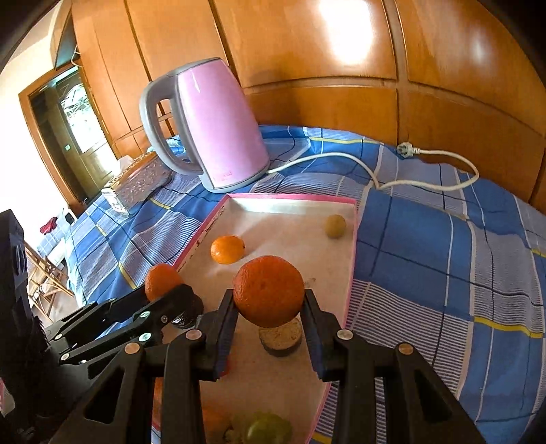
Depth to the point at 332,198, please. Give it in cm. Digits only.
25

The point at 340,83 is how far from the camera, in cm? Digits only.
32

Find the distance between the point at 374,144 and the camera. Give it in cm. Digits only.
35

does the camera sit more than 170 centimeters from the point at 94,164
yep

